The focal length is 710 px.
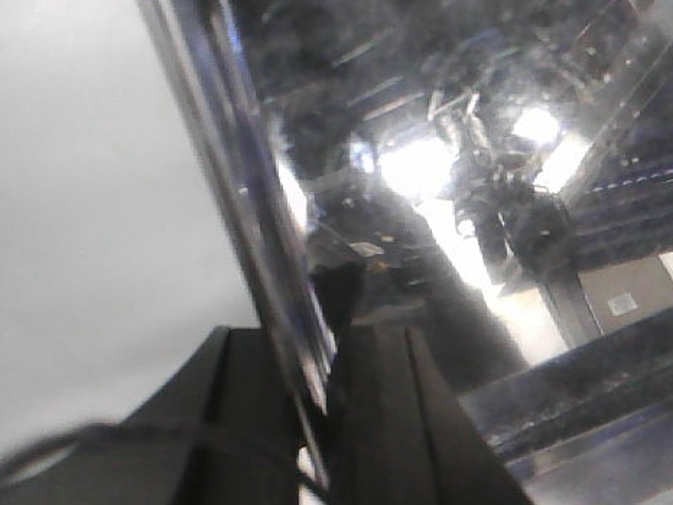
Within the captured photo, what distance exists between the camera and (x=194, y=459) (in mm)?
79

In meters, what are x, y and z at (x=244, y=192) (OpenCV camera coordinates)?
(-0.020, -0.013, 0.155)

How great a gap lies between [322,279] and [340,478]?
6.7cm

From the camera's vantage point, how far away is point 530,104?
0.559 ft

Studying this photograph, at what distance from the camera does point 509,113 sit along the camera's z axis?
170mm

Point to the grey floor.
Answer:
(2, 172)

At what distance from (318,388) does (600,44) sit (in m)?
0.111

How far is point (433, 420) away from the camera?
0.095m

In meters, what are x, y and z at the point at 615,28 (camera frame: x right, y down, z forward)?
(0.065, -0.052, 0.168)

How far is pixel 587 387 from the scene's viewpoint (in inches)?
7.32

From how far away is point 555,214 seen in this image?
17.7 cm

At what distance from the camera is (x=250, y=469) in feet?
0.278

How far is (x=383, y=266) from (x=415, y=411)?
73 mm

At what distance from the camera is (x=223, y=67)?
0.461 ft

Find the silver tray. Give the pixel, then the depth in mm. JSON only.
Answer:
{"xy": [507, 127], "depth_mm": 172}

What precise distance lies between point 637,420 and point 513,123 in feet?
0.266
